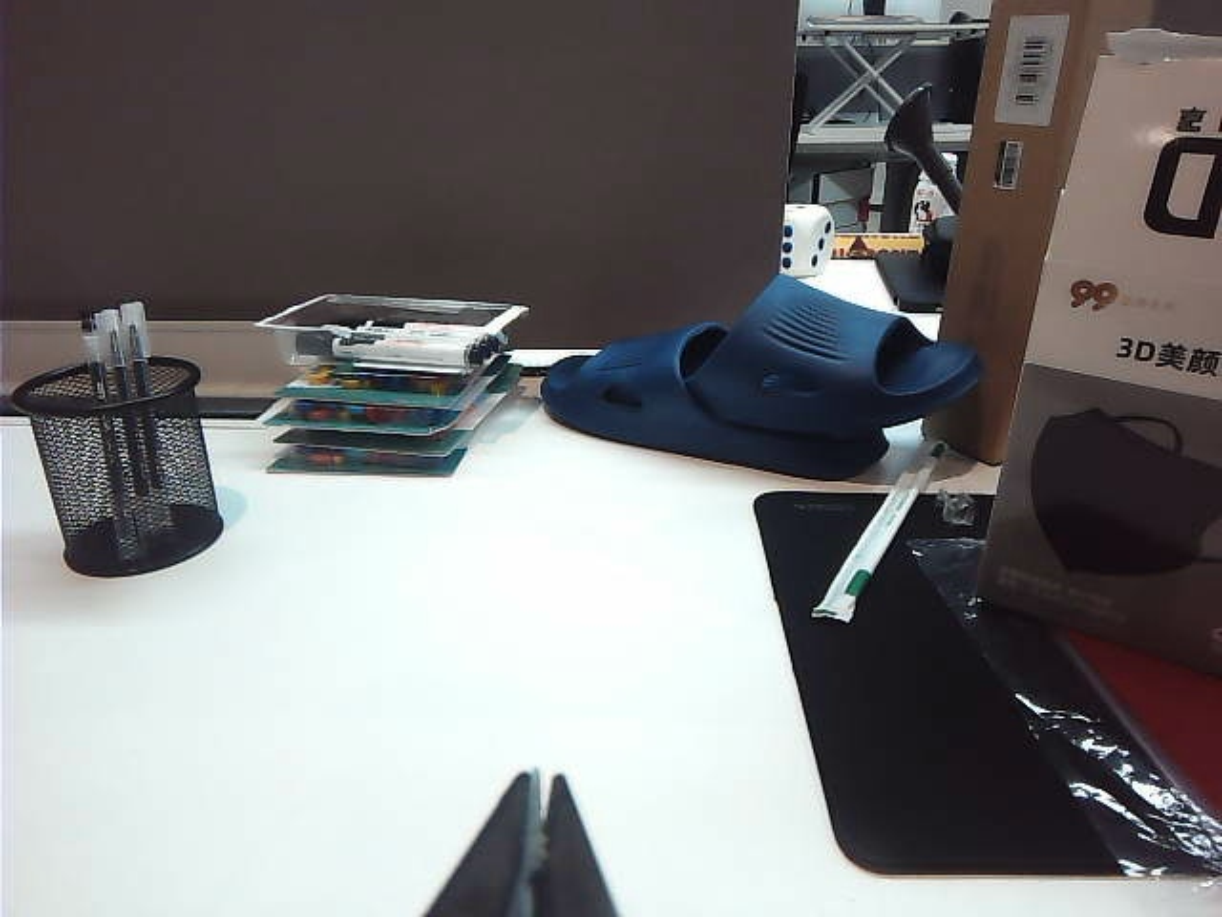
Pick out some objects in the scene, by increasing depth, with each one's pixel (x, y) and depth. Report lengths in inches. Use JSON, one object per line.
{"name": "clear plastic wrapper", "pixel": [1152, 828], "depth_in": 12.2}
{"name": "black mat", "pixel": [927, 763], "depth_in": 13.5}
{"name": "face mask box", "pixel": [1106, 522], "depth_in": 15.2}
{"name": "pen", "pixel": [860, 564], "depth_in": 18.4}
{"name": "black mesh pen holder", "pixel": [130, 484], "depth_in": 18.5}
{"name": "pen", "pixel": [126, 535], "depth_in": 18.8}
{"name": "pen", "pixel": [113, 348], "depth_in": 19.9}
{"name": "pen", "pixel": [132, 314], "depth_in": 20.1}
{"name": "clear plastic wrapper", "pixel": [957, 509], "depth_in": 20.9}
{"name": "blue slipper", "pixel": [808, 383], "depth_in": 22.3}
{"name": "brown cardboard box", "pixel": [993, 281], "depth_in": 22.9}
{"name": "white dice", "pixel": [806, 249], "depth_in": 45.1}

